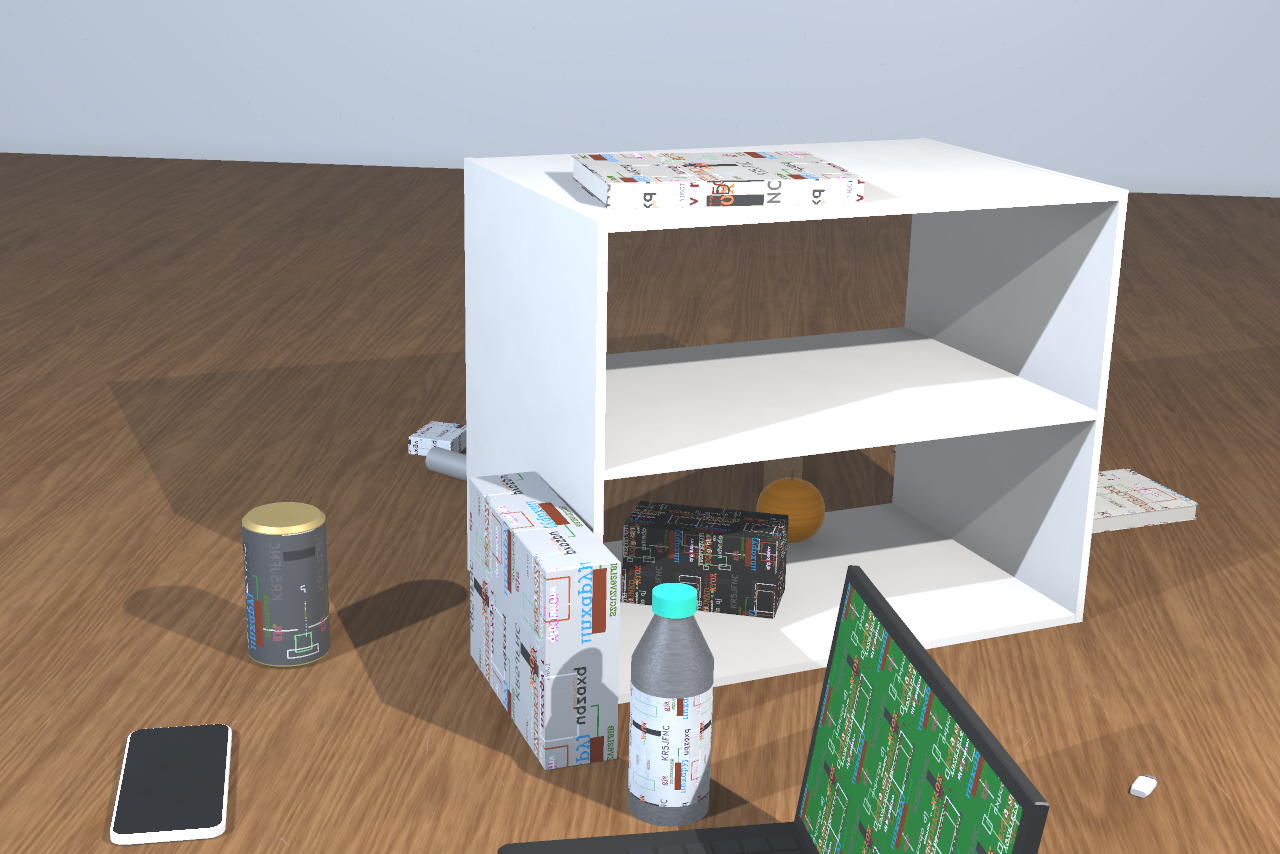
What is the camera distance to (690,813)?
1176 mm

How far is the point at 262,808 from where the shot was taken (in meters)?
1.186

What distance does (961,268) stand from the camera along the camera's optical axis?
1621 mm

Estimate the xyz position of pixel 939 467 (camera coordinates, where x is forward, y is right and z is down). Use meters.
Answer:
(1.691, 0.293, 0.040)

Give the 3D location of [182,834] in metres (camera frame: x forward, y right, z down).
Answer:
(1.141, -0.302, 0.269)

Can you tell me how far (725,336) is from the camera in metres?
2.447

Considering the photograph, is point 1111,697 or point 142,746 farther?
point 1111,697

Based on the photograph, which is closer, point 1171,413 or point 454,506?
point 454,506

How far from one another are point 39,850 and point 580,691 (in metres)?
0.375

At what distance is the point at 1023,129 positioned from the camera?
3677 millimetres

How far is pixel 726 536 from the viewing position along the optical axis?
147.8 cm

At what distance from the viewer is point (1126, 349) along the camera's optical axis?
7.962ft

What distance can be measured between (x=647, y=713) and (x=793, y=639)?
32.2 centimetres

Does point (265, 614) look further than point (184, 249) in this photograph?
No

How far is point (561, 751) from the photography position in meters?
1.245

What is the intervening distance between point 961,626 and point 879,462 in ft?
1.514

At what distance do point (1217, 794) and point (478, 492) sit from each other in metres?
0.591
